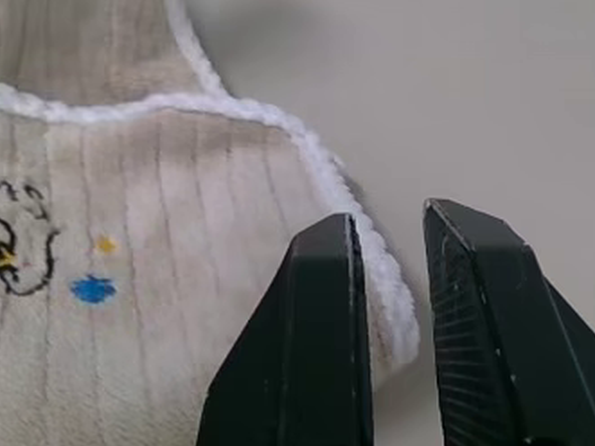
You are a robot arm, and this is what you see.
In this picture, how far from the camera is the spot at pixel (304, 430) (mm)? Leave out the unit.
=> 61
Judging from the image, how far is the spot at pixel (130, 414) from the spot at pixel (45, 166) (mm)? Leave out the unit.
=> 92
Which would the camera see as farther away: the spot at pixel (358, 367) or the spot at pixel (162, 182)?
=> spot at pixel (162, 182)
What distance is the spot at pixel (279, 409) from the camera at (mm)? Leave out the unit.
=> 63
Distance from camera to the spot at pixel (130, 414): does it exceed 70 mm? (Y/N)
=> Y
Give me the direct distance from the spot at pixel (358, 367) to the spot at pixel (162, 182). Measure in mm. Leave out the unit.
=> 170
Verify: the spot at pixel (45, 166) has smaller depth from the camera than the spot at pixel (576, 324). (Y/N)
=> N
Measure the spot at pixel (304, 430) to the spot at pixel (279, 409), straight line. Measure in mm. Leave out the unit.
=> 3
